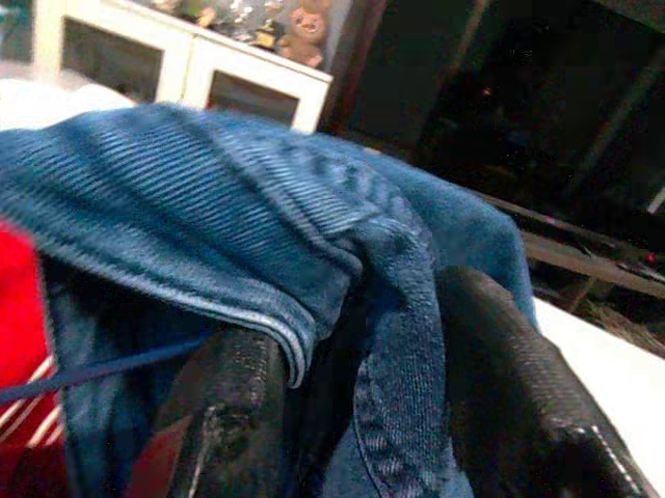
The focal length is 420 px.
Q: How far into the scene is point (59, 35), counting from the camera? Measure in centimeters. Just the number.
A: 97.9
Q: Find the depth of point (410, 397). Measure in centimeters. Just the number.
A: 8.5
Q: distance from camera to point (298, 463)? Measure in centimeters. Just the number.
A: 10.4
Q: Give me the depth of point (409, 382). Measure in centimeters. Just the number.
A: 8.4
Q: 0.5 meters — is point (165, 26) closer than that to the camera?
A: No.
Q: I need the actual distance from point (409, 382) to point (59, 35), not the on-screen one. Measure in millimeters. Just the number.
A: 1222
